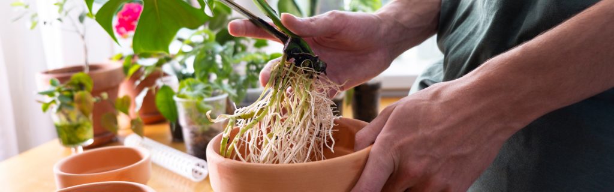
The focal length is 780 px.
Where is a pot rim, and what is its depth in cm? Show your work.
Pixel: (285, 165)
Opposite edges: (208, 158), (367, 153)
Apparent size = √((367 - 208)² + (158 - 153)²) = 159 px
Actual size ≈ 15.0 cm
Depth = focal length · actual size / apparent size = 780 · 15.0 / 159 = 73.6 cm
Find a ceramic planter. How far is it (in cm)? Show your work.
Pixel: (101, 85)
Opposite edges: (71, 66), (114, 137)
Apparent size = √((114 - 71)² + (137 - 66)²) = 83 px
Actual size ≈ 14.1 cm
Depth = focal length · actual size / apparent size = 780 · 14.1 / 83 = 132.5 cm
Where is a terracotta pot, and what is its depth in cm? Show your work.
Pixel: (104, 167)
Opposite edges: (53, 171), (150, 162)
Apparent size = √((150 - 53)² + (171 - 162)²) = 97 px
Actual size ≈ 12.4 cm
Depth = focal length · actual size / apparent size = 780 · 12.4 / 97 = 99.7 cm
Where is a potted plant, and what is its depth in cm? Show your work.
Pixel: (80, 110)
Opposite edges: (39, 93), (142, 135)
Apparent size = √((142 - 39)² + (135 - 93)²) = 111 px
Actual size ≈ 17.7 cm
Depth = focal length · actual size / apparent size = 780 · 17.7 / 111 = 124.4 cm
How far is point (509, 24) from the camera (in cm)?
86.5
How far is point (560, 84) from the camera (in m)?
0.73
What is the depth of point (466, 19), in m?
0.95
